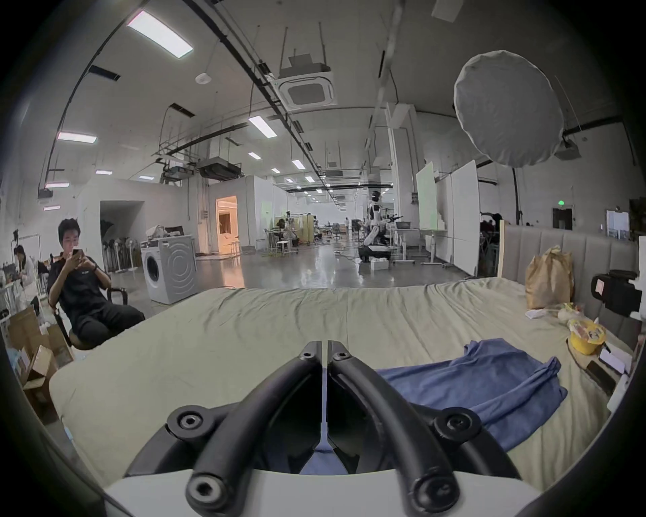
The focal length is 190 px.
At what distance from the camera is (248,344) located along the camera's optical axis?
0.523 metres

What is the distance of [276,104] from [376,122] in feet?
11.952

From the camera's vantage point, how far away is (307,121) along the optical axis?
5650mm

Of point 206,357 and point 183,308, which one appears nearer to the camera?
point 206,357

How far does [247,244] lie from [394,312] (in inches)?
270.92

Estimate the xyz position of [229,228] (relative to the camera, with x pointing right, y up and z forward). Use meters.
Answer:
(-3.662, 1.236, 6.919)

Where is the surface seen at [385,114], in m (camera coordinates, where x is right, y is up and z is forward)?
(2.091, 4.887, 5.072)

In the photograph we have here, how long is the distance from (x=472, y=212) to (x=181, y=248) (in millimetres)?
4094

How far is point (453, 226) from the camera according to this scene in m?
3.004

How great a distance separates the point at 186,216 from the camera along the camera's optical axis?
6.034 metres

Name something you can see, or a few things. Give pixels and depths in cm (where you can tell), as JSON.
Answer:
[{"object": "shirt", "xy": [490, 381]}, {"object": "washing machine", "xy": [172, 269], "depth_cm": 188.4}, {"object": "chair", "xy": [63, 325]}]

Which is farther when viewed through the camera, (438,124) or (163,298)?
(438,124)

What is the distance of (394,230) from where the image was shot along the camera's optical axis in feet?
13.081

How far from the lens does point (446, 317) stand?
604mm

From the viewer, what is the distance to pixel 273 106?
315.8 cm

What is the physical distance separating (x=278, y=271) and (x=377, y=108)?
515.8 centimetres

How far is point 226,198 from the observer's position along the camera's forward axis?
6636 millimetres

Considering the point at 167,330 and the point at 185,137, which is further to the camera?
the point at 185,137
